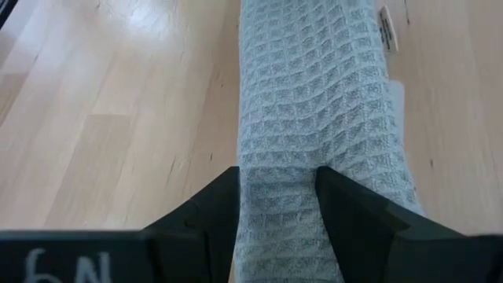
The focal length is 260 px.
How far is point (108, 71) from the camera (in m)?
0.18
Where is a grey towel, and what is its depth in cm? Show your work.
Location: (318, 121)
Edges: (239, 141), (401, 141)
Size in pixels = 401 − 239 = 162 px
Actual size ≈ 6.7 cm
Distance = focal length × actual size / size in pixels = 260 × 6.7 / 162 = 10.8 cm
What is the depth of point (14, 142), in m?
0.18
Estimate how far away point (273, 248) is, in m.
0.10
